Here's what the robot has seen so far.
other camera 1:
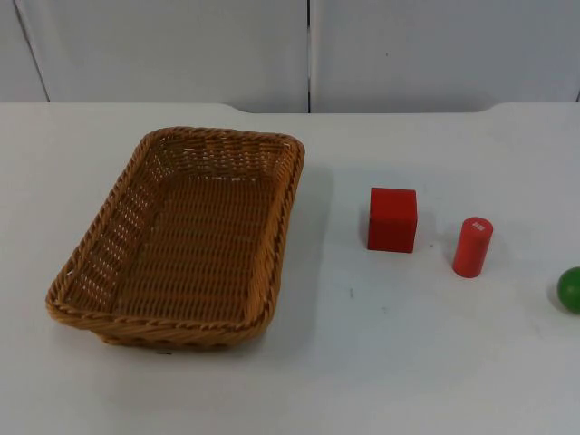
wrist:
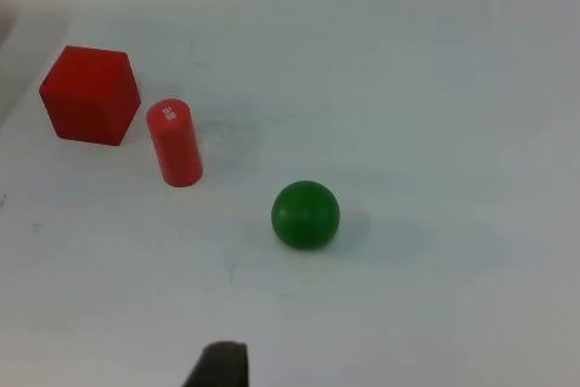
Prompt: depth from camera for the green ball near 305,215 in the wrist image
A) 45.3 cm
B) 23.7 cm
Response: A

